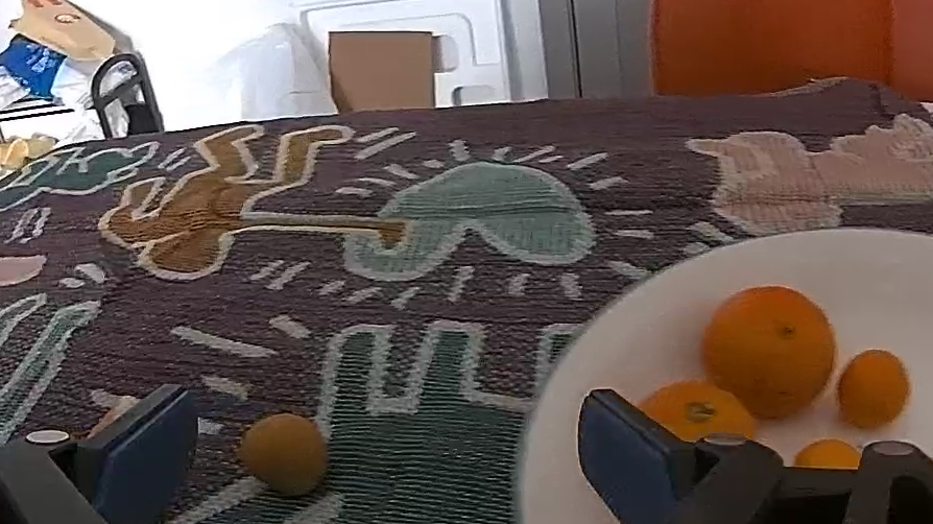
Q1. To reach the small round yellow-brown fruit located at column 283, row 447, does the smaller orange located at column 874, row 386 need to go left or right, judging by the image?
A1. left

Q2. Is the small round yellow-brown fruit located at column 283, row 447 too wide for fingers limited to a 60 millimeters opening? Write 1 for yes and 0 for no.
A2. 0

